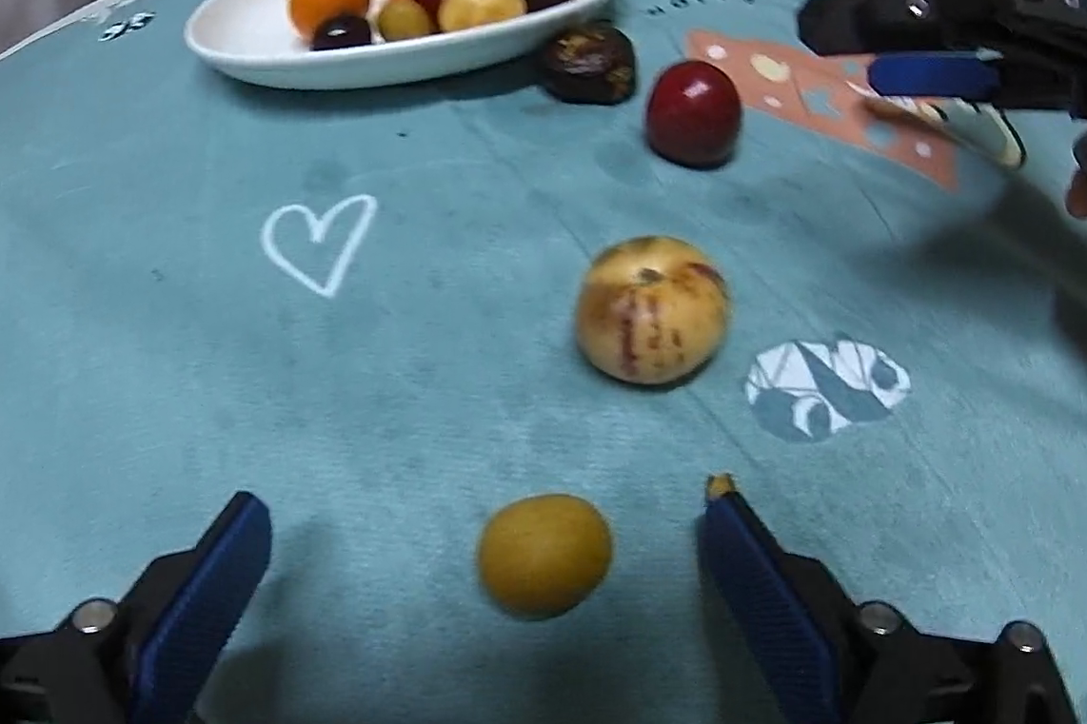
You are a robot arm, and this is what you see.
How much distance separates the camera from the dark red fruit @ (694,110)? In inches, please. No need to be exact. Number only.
7

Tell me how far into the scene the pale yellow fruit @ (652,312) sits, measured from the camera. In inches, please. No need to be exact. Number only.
5

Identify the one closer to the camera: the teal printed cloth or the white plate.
teal printed cloth

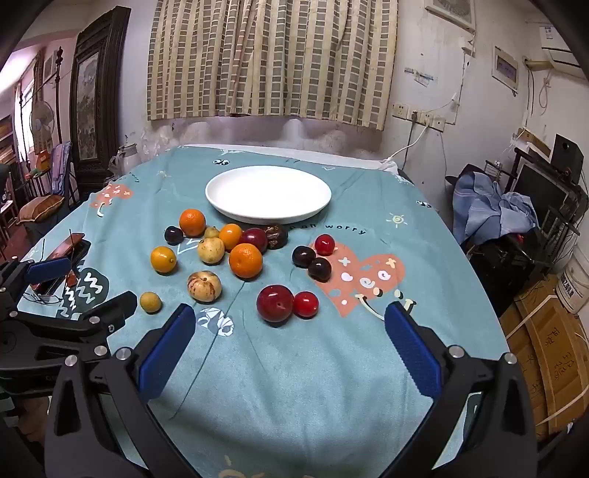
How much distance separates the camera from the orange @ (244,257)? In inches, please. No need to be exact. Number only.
11

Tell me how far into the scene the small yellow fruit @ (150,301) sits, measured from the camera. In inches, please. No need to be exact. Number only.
9

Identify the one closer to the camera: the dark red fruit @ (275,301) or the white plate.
dark red fruit

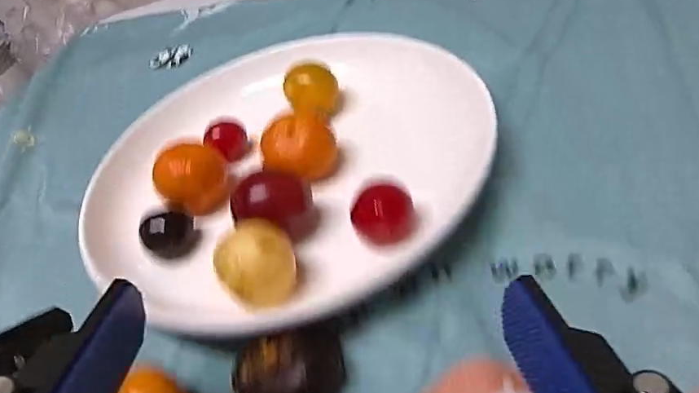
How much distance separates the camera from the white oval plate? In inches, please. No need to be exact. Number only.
12

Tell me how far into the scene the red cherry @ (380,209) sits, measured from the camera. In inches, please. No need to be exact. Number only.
9

